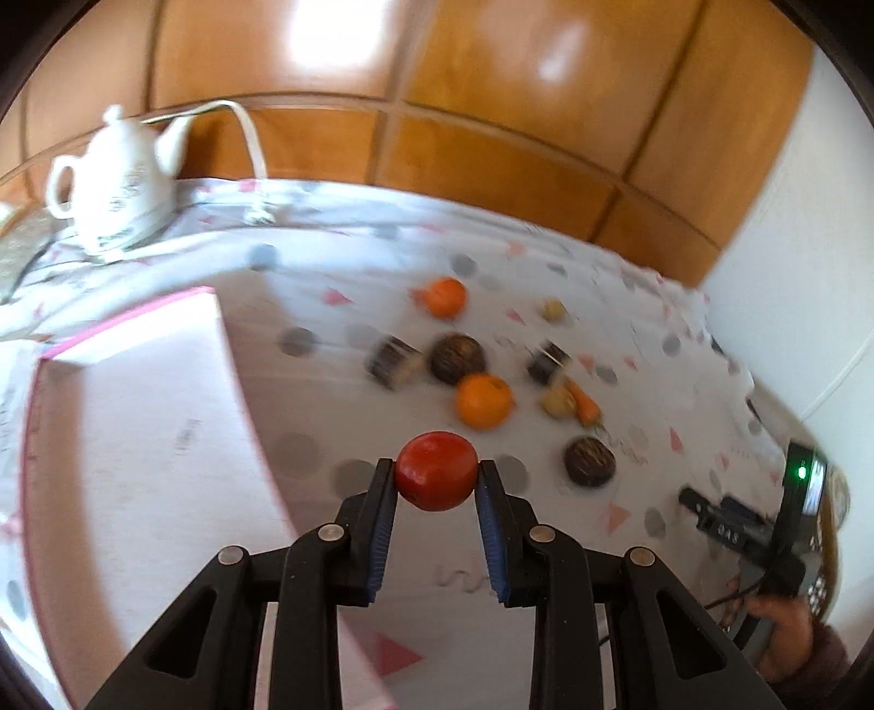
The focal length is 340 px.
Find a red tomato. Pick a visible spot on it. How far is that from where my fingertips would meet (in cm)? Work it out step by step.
Where the fingertips would meet: pixel (433, 468), depth ~ 13.1 cm
Red tomato: pixel (435, 469), depth ~ 10.8 cm
Ahead = object depth - fingertip depth = 10.8 - 13.1 = -2.3 cm
Right of the fingertips ~ 0.1 cm
Down from the fingertips ~ -0.6 cm
Total distance = sqrt(ahead**2 + right**2 + down**2) = sqrt((-2.3)**2 + 0.1**2 + (-0.6)**2) = 2.4 cm
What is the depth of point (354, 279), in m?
0.313
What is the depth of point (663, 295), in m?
0.495
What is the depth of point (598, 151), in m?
0.386
